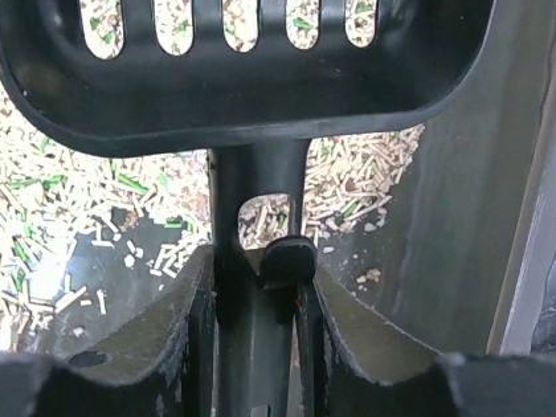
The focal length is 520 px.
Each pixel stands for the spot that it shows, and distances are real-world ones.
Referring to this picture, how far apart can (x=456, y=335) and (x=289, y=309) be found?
88 millimetres

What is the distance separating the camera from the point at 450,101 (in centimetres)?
11.8

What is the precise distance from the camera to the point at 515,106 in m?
0.192

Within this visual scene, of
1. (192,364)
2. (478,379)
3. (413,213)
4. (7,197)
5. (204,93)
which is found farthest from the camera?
(413,213)

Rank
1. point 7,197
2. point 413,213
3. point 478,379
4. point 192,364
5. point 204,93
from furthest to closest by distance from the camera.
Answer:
point 413,213 → point 7,197 → point 204,93 → point 192,364 → point 478,379

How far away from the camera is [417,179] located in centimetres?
23.8

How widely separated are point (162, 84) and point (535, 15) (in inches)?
5.78

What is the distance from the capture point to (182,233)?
218 mm

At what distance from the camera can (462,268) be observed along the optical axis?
0.662 feet

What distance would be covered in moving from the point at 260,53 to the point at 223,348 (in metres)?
0.075

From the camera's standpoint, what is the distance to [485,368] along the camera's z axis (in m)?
0.034

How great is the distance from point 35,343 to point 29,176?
0.069m

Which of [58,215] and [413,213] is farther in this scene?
[413,213]

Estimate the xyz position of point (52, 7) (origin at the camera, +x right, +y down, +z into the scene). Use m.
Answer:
(-0.047, -0.042, 0.106)

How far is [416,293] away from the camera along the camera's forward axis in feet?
0.761

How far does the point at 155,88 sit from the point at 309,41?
0.132 ft

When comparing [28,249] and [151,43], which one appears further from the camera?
[28,249]

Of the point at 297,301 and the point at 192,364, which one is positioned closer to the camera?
the point at 192,364

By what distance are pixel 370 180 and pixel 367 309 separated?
0.138 metres

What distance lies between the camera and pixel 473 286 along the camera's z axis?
18.9 cm

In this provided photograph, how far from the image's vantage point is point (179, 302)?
4.12 inches

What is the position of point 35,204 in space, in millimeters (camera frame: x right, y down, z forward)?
(-97, -2, 204)

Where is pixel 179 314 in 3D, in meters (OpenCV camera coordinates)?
(-0.019, 0.020, 0.097)
